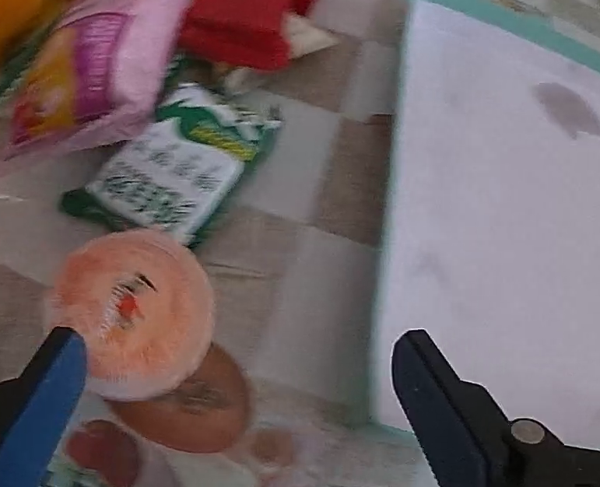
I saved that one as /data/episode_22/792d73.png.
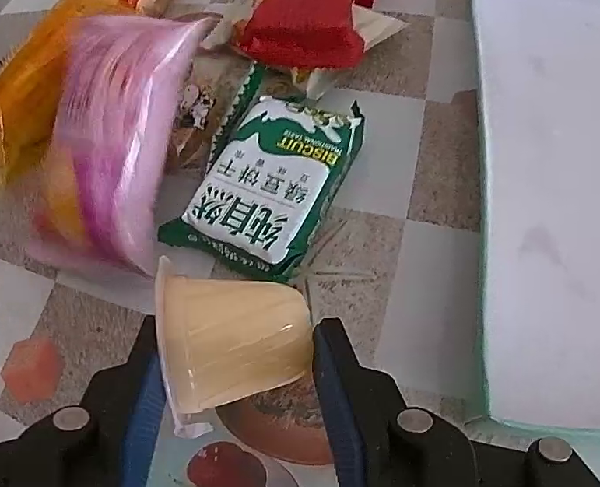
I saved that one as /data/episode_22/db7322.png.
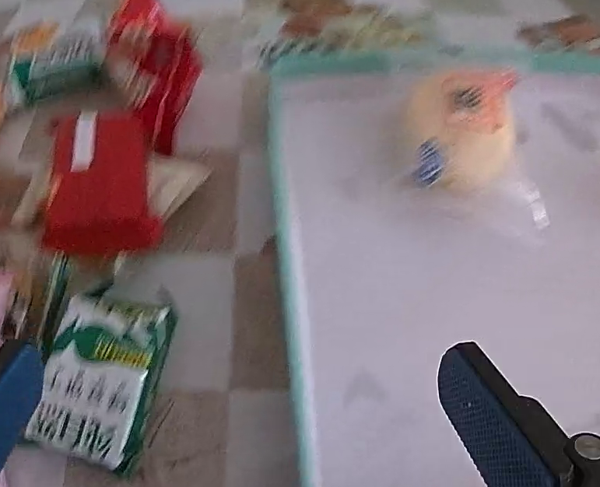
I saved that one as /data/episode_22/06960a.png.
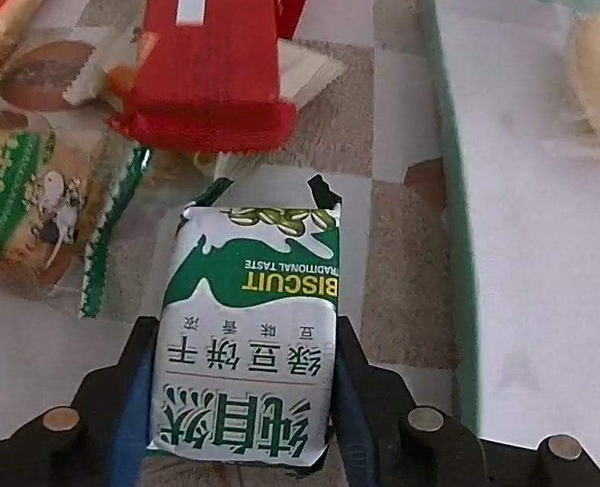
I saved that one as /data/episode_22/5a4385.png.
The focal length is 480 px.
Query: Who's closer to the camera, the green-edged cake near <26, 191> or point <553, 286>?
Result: green-edged cake near <26, 191>
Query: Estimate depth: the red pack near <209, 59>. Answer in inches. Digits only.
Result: 4.9
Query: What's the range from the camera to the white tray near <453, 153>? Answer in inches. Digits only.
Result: 5.6
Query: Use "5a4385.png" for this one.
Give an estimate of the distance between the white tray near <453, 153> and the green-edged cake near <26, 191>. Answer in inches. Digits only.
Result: 5.2
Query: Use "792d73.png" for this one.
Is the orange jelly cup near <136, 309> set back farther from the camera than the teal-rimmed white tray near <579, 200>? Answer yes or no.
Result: No.
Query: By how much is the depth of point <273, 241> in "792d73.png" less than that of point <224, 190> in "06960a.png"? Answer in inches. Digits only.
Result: 2.0
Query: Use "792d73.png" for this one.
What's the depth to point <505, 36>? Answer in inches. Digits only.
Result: 9.8
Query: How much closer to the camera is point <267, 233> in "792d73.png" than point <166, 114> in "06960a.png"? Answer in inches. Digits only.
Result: 1.7
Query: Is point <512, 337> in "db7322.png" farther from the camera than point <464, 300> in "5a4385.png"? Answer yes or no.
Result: Yes.
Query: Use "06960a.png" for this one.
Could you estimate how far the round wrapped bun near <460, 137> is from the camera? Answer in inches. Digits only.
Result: 7.7
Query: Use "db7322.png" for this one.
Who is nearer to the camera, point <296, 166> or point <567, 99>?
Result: point <296, 166>
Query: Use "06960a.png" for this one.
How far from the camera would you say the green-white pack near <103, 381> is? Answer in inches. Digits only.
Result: 6.4
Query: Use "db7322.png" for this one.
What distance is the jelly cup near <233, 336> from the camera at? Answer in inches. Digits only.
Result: 4.5
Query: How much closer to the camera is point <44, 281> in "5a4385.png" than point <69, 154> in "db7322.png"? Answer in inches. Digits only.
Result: 1.1
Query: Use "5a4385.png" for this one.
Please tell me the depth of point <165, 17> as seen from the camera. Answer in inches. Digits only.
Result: 5.0
